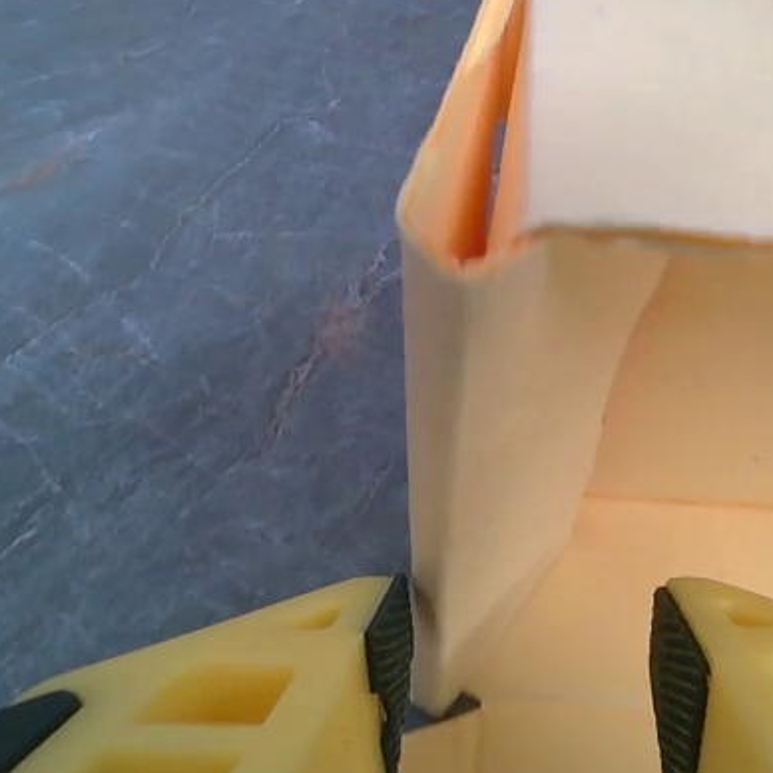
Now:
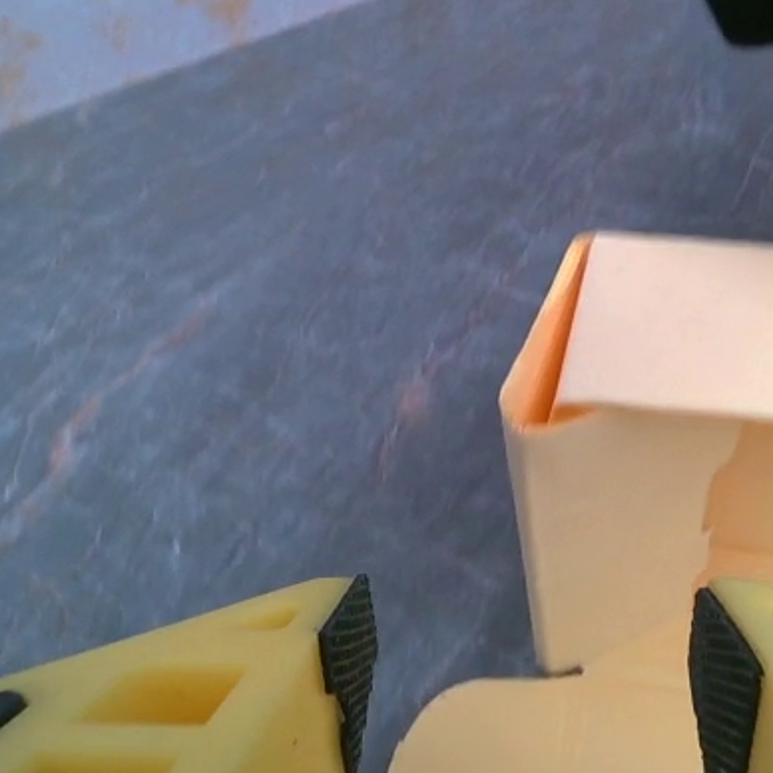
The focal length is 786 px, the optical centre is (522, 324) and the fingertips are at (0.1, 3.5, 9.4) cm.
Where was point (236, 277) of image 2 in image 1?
[126, 115]
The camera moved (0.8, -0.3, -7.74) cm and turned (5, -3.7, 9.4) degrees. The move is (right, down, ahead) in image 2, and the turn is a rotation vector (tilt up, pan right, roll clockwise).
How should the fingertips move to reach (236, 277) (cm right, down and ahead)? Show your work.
In image 1: (126, 115)
Lens distortion: small
With the camera's turn undone = (126, 115) rotated by (-5, 3.7, -9.4) degrees = (171, 252)
Shift in x = 171 - 236 = -65 px
Pixels from centre = 171 - 522 = -351 px
Depth = (focal length · move right - pixels from centre · move ahead) / shift = (786 · 0.8 - (-351) · (-7.74)) / (-65) = (628.8 - 2716.74) / (-65) = -2087.94 / (-65) = 32.1 cm
Right of the camera = (x - centre x) · depth / focal length = (236 - 522) · 32.1 / 786 = -11.7 cm
Down from the camera = (y - centre y) · depth / focal length = (277 - 324) · 32.1 / 786 = -1.9 cm
Offset = (right, down, depth) - fingertips = (-11.7, -1.9, 32.1) - (0.1, 3.5, 9.4) = (-11.8, -5.4, 22.7) cm
Would closing now pinch that exact spot? no
